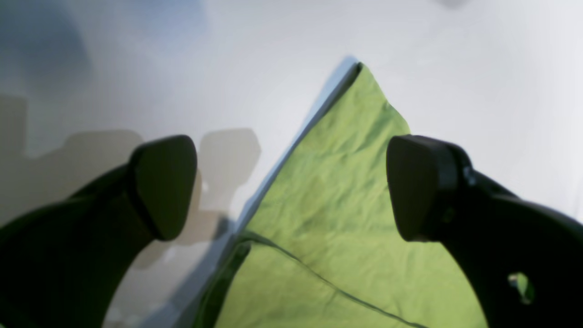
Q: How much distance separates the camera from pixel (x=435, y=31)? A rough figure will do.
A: 23 cm
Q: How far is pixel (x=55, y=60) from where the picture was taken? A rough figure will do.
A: 15 cm
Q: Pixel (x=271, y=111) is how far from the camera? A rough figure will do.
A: 19 cm
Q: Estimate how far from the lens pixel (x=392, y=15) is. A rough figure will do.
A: 21 cm
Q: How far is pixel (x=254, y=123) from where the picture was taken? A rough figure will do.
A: 19 cm
